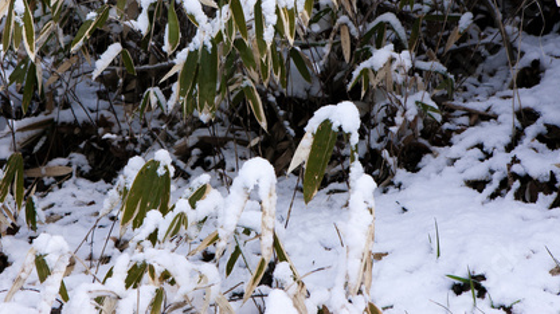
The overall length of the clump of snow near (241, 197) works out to 0.18 meters.
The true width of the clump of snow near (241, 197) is 0.08 meters.
